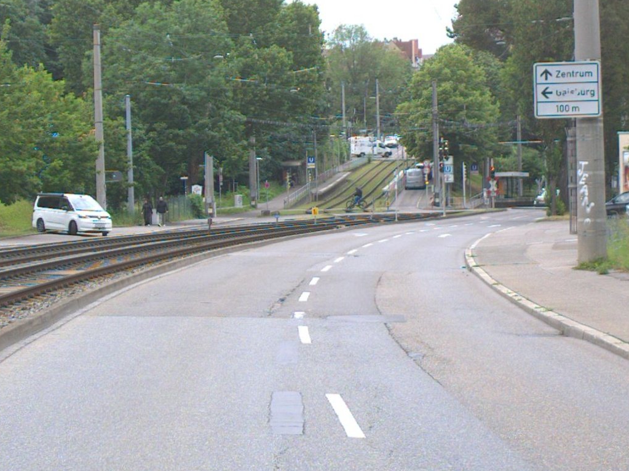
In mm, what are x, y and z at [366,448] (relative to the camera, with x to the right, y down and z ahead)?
(319, 1306, 13028)

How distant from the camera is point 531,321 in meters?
27.7

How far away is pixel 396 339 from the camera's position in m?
24.2

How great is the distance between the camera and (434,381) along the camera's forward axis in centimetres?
1847

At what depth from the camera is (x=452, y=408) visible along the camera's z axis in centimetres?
1593

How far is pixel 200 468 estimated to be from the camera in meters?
11.8

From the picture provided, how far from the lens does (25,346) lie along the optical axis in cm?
2109

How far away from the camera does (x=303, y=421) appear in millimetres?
14446

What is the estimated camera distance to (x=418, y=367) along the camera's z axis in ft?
65.8

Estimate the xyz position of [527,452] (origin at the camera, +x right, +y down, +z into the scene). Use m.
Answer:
(1.30, 1.32, 12.98)

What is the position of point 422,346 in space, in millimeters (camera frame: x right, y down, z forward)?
(1170, 1191, 22914)

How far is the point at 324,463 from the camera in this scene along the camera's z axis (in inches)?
479
